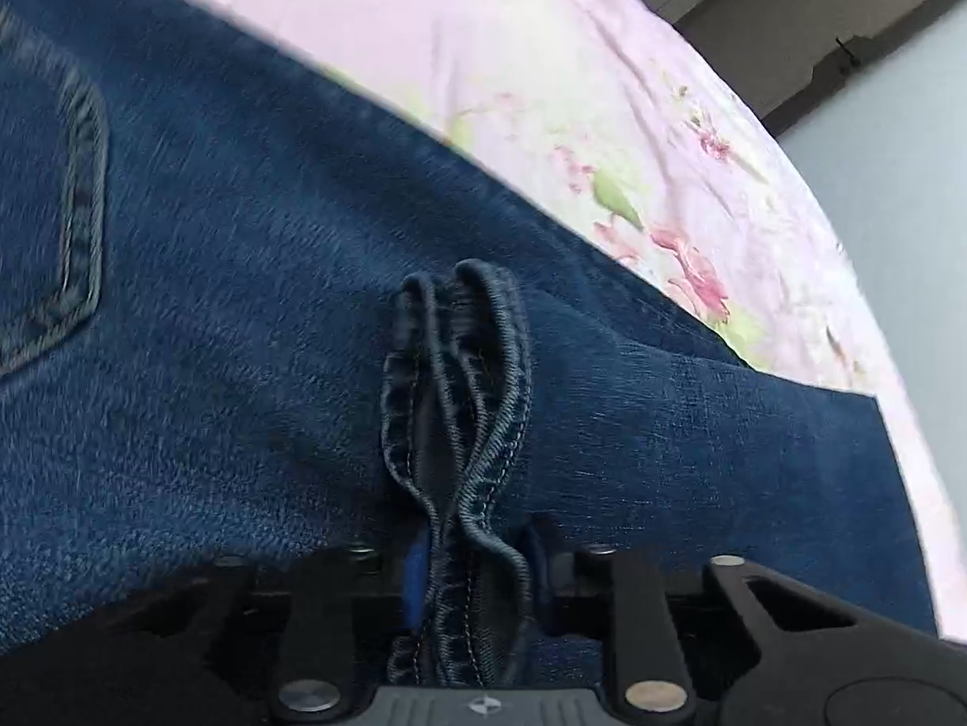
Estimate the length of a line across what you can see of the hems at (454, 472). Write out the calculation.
Real span ~ 2.9 cm
Edge pixels: (390, 474), (509, 472)
Span in pixels = sqrt((509 - 390)**2 + (474 - 472)**2) = 119 px
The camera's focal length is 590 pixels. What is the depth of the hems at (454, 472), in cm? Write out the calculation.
Depth = focal length * real span / span in pixels = 590 * 2.9 / 119 = 14.4 cm
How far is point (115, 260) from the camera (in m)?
0.115
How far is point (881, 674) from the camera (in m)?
0.055
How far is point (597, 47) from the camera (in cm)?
47.7
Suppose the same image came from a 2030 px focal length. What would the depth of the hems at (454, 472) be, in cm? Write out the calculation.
Depth = focal length * real span / span in pixels = 2030 * 2.9 / 119 = 49.5 cm
